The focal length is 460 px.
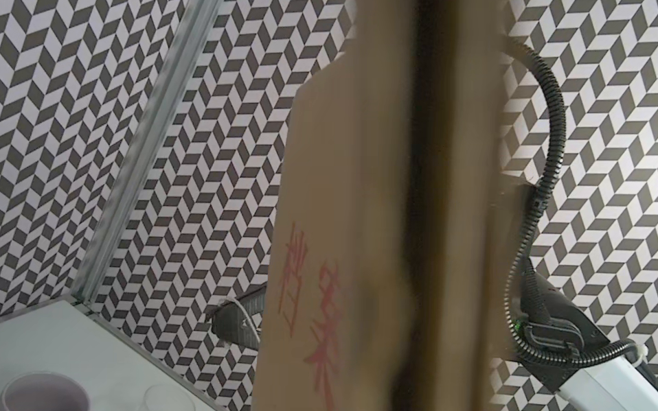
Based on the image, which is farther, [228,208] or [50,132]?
[228,208]

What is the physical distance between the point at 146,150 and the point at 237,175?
0.157 m

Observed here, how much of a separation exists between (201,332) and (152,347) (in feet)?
0.353

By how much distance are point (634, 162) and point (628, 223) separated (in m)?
0.081

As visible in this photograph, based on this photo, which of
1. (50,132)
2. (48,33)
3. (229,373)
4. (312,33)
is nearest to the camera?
(48,33)

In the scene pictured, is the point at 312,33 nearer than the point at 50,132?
No

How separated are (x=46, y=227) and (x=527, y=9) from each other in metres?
0.751

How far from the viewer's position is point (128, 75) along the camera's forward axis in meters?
0.697

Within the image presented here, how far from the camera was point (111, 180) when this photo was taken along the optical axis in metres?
0.775

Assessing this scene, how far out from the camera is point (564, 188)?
0.686 meters

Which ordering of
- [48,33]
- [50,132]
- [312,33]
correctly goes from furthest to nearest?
[312,33] → [50,132] → [48,33]

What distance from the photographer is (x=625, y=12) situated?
0.658 m

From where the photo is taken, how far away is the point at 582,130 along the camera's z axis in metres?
0.677

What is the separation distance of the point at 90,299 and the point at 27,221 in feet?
0.745

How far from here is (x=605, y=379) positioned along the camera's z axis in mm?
321

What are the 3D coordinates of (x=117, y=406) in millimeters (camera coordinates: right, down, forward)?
(-314, 283, 648)

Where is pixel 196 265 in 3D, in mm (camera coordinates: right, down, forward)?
(-233, 107, 809)

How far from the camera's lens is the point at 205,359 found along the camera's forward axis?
32.27 inches

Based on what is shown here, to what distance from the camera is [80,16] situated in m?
0.579

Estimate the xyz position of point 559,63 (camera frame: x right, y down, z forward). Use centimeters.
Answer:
(32.1, -17.9, 67.7)

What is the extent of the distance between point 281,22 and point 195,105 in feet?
0.609

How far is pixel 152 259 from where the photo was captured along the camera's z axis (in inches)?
32.43
